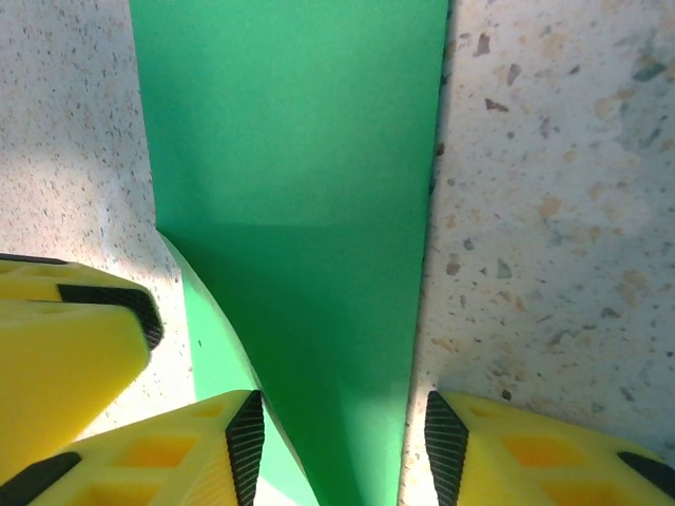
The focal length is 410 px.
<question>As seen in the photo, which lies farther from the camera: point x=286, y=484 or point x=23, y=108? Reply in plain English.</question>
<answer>Between point x=286, y=484 and point x=23, y=108, the object deeper in the scene is point x=23, y=108.</answer>
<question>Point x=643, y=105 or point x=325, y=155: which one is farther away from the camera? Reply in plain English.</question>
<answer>Of point x=643, y=105 and point x=325, y=155, the one sitting further away is point x=325, y=155.</answer>
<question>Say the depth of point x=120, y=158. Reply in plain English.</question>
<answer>The depth of point x=120, y=158 is 15.8 centimeters.</answer>
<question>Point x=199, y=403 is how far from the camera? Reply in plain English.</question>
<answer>As far as I can tell, point x=199, y=403 is 8.1 centimeters from the camera.</answer>
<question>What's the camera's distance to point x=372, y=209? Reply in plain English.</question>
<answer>Point x=372, y=209 lies at roughly 8.8 centimeters from the camera.</answer>
